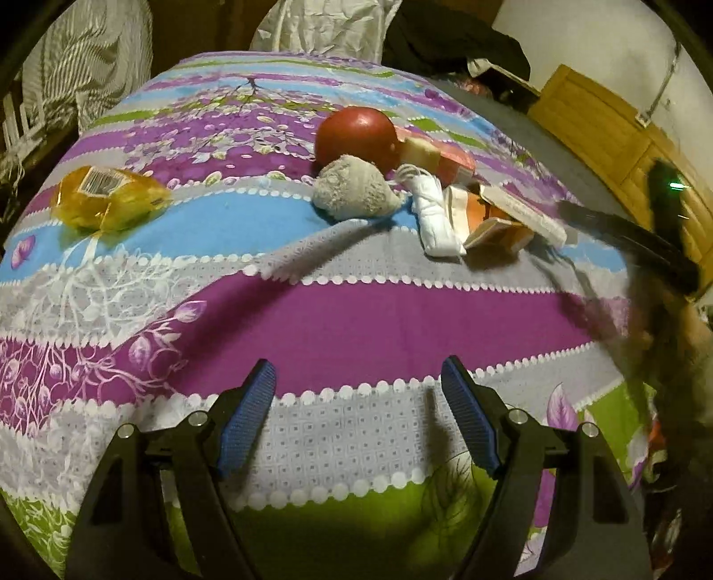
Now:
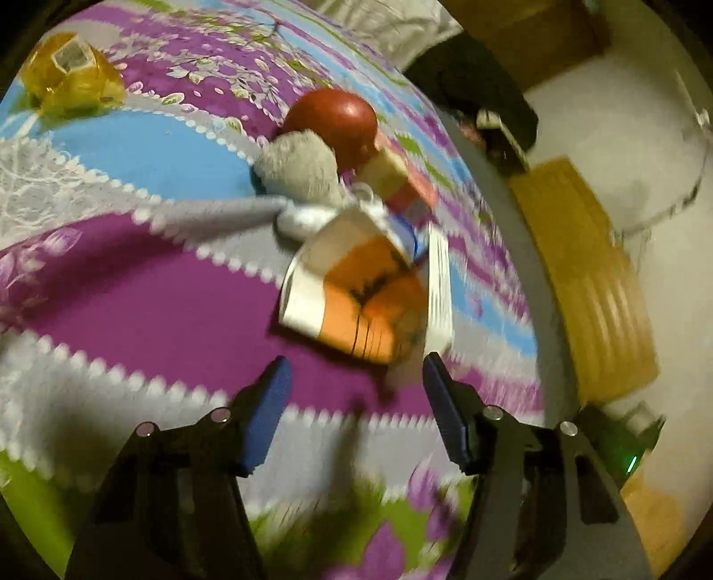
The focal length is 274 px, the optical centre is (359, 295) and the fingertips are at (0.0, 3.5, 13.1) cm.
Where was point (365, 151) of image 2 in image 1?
[394, 149]
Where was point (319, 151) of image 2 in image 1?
[363, 171]
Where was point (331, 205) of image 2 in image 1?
[392, 206]
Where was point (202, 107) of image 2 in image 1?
[242, 174]
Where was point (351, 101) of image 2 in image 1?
[360, 113]
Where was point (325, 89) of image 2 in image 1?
[331, 114]
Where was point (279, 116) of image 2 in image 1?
[307, 153]
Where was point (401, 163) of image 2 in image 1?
[428, 144]
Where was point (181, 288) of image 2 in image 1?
[304, 314]
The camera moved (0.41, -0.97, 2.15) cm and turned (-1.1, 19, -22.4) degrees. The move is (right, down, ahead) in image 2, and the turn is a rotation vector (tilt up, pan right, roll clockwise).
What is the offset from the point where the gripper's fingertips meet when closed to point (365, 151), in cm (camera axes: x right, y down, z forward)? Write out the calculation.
Same point in image 1: (394, 149)
Lens distortion: too large to triangulate
Estimated depth ≈ 19.2 cm
Right of the camera ≈ 0.5 cm
Down from the camera ≈ -11.2 cm
Offset = (right, down, depth) − fingertips = (0.5, -11.2, 19.2) − (0.0, 3.5, 13.1) = (0.5, -14.7, 6.1) cm
Between the fingers? no
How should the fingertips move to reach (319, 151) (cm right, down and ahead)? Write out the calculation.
Same point in image 1: (363, 171)
Lens distortion: too large to triangulate
Estimated depth ≈ 14.6 cm
Right of the camera ≈ -2.4 cm
Down from the camera ≈ -8.6 cm
Offset = (right, down, depth) − fingertips = (-2.4, -8.6, 14.6) − (0.0, 3.5, 13.1) = (-2.4, -12.1, 1.5) cm
Between the fingers? no
